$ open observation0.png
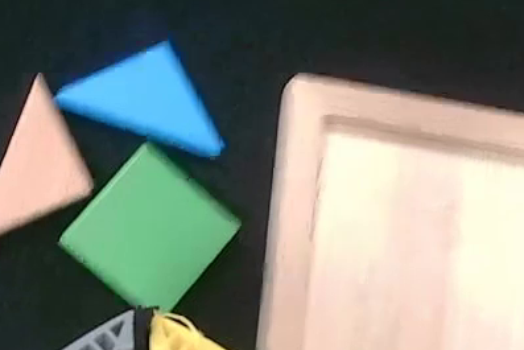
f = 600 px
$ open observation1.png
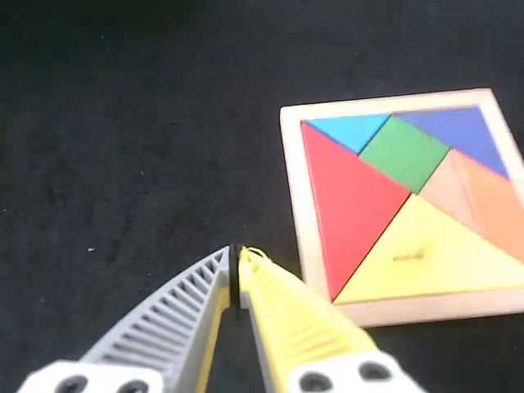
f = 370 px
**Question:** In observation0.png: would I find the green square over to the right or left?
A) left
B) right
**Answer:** A

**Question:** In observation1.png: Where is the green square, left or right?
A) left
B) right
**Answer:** B

